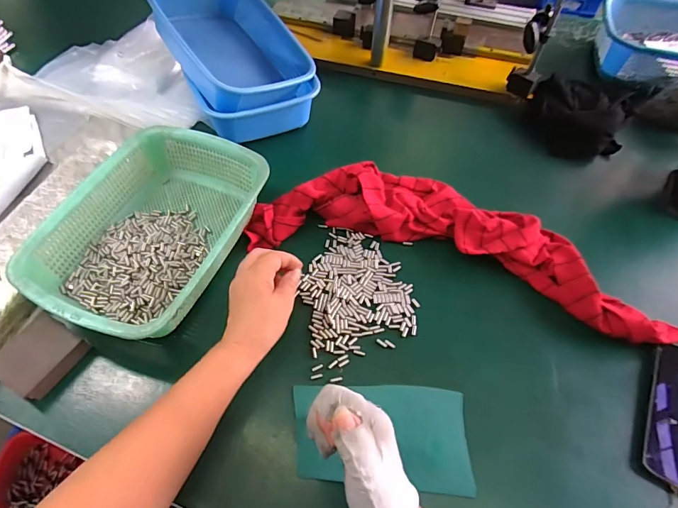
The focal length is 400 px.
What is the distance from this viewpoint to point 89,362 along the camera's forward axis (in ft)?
1.456

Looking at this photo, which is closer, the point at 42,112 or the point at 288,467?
the point at 288,467

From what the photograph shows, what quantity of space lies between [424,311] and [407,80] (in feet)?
1.711

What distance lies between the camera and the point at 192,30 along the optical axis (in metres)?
0.738

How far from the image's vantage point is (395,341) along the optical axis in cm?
48.3

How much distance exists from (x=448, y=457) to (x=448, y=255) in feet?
0.832

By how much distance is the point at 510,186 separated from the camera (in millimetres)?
737

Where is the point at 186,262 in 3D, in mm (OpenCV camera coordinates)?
(-200, 11, 506)

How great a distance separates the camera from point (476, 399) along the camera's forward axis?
1.461 feet

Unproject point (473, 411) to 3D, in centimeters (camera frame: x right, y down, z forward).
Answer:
(14.3, 16.8, 43.9)

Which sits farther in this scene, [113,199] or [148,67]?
[148,67]

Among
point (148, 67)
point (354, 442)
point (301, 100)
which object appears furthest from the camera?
point (148, 67)

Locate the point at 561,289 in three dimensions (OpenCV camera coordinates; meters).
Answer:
(0.274, 0.044, 0.517)

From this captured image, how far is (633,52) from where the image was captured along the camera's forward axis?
76.1cm

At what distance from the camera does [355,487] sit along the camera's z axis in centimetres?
28.7

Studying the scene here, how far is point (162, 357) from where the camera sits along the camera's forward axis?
456 millimetres

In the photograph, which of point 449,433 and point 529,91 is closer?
point 449,433

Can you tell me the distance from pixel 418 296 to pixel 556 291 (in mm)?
170

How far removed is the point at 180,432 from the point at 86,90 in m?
0.708

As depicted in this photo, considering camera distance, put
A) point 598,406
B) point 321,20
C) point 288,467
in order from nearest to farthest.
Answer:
point 288,467 < point 598,406 < point 321,20

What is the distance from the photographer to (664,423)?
434 millimetres

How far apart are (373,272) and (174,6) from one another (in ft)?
1.977

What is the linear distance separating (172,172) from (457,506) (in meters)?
0.562
